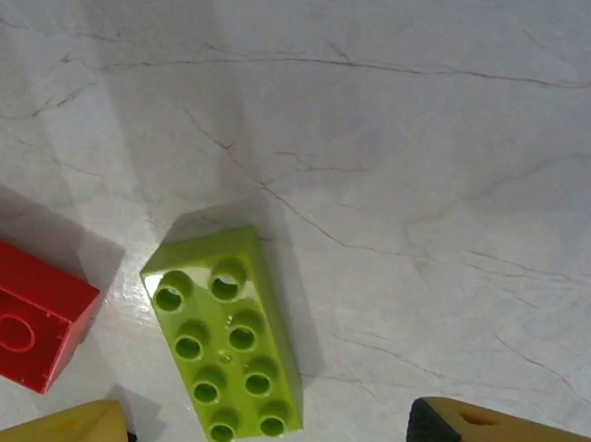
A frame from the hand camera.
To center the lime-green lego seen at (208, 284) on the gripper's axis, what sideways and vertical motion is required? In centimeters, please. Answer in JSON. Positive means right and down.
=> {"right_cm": -1.5, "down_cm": -0.9}
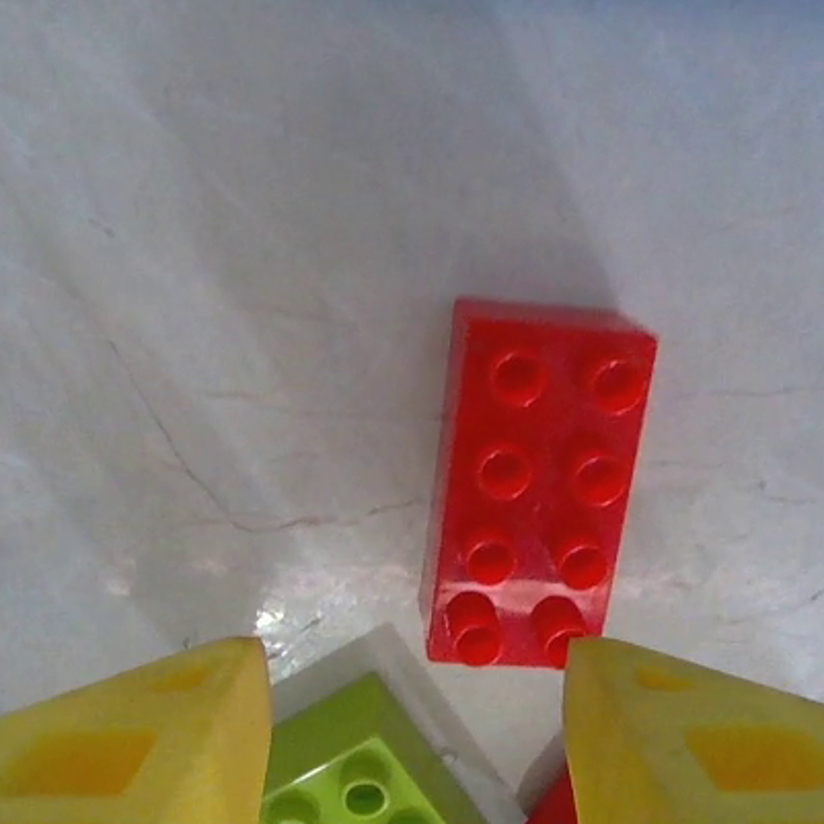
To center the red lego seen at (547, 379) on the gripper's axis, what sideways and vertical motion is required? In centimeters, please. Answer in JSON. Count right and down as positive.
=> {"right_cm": 2.1, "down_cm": -1.5}
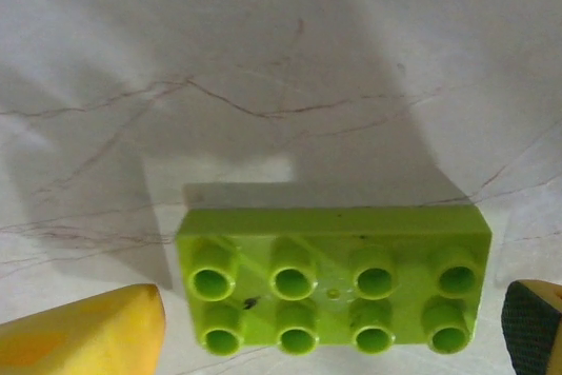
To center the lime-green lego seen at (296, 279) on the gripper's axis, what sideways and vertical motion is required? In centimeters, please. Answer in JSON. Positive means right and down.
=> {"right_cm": -0.8, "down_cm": -1.2}
